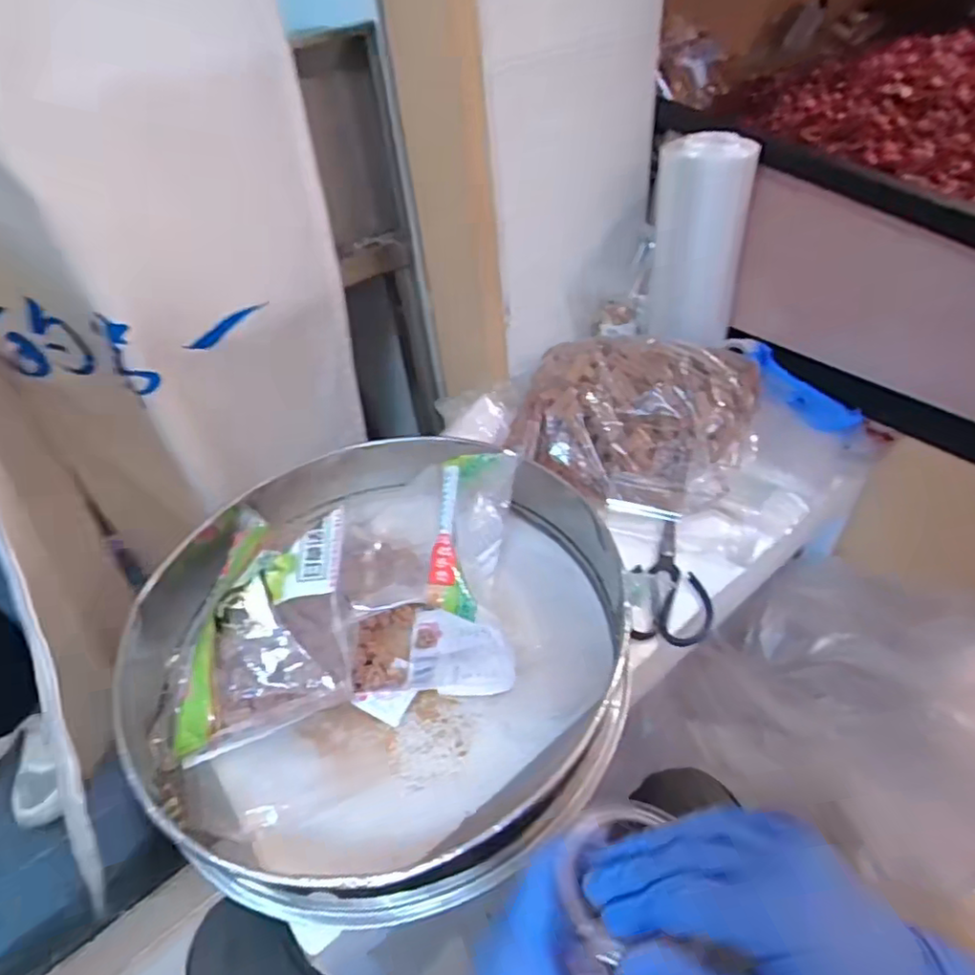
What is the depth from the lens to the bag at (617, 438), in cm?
76.2
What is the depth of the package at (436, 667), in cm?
60.4
